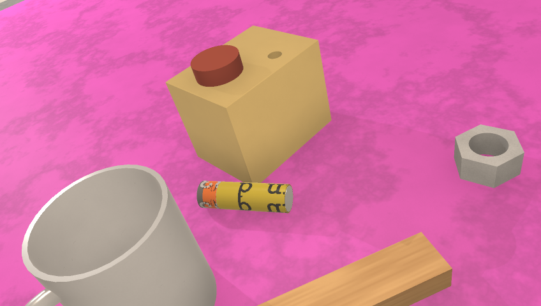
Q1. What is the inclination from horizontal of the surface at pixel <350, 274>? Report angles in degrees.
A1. 0

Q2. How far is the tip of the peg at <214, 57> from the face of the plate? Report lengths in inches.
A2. 0.5

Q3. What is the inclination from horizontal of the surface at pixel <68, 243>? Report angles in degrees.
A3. 90

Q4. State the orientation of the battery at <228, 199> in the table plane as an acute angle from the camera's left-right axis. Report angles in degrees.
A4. 15

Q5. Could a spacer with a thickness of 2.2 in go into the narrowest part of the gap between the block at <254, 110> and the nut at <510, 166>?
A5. yes

